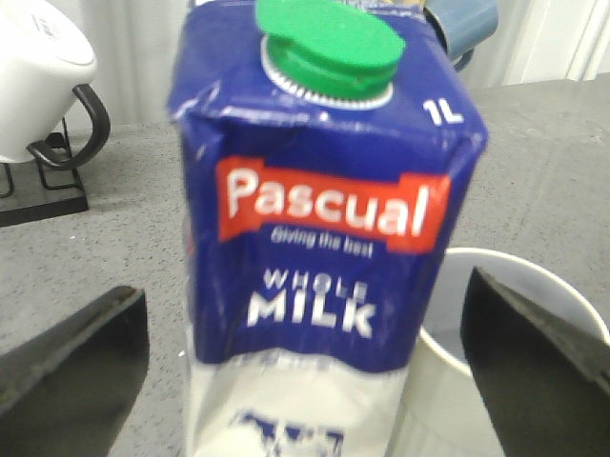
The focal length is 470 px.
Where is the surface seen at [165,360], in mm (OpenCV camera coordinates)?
(-83, 90, 276)

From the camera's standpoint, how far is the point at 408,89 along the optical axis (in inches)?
4.57

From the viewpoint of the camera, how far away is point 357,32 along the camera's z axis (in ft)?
0.370

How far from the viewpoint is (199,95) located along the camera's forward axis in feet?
0.339

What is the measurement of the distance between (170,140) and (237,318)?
41.9cm

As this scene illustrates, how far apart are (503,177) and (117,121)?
0.446 m

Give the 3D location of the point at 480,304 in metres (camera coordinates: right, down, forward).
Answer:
(0.037, 0.020, 0.099)

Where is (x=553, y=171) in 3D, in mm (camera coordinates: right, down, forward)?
(281, -40, 535)

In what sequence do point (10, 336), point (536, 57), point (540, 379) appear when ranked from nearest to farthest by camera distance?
1. point (540, 379)
2. point (10, 336)
3. point (536, 57)

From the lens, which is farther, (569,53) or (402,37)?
(569,53)

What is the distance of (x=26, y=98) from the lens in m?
0.303

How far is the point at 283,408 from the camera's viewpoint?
155 mm

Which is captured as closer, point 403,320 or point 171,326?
point 403,320

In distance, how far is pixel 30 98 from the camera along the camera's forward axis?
0.305 m

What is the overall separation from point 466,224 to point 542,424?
14.47 inches

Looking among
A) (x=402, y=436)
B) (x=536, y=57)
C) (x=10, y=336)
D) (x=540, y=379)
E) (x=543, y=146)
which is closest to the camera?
(x=540, y=379)

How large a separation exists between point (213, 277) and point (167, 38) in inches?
19.18

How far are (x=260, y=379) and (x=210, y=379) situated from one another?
0.051 feet

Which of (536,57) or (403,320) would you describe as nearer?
(403,320)

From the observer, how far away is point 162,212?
0.401 m

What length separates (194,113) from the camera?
0.101 metres

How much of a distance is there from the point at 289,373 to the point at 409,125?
0.086 m

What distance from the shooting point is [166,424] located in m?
0.243
